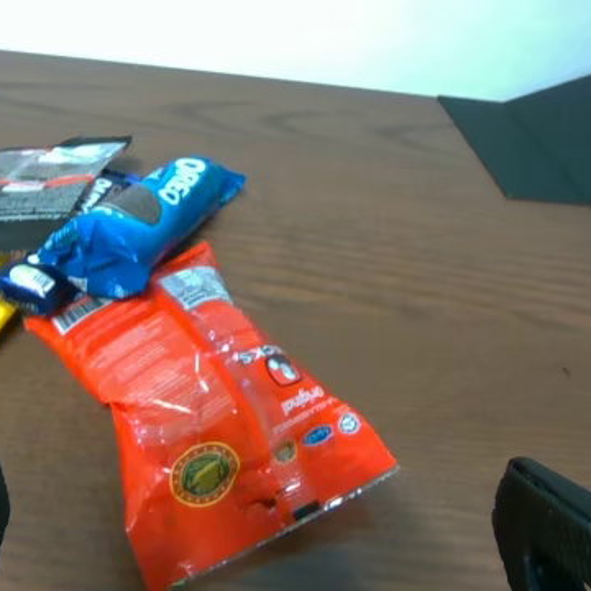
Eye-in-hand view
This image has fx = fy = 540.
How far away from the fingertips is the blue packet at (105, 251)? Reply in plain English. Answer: The separation between the fingertips and the blue packet at (105, 251) measures 17.9 cm.
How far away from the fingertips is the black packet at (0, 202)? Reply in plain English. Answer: The separation between the fingertips and the black packet at (0, 202) measures 25.6 cm.
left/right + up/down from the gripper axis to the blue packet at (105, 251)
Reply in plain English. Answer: To center the blue packet at (105, 251) on the tool axis, the gripper moves 6.6 cm left and 2.0 cm down.
